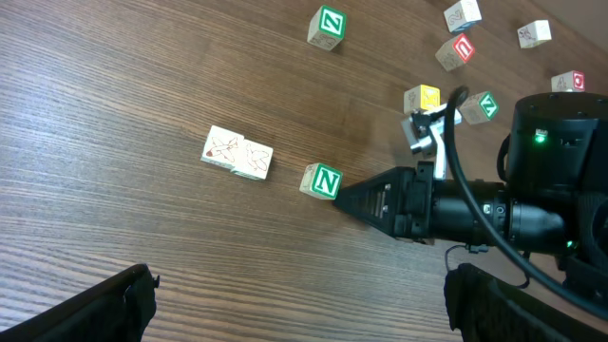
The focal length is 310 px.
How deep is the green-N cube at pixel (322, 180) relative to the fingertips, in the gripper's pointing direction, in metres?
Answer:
0.201 m
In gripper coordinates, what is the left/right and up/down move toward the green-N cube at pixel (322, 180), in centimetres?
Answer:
right by 1.8 cm, then down by 7.1 cm
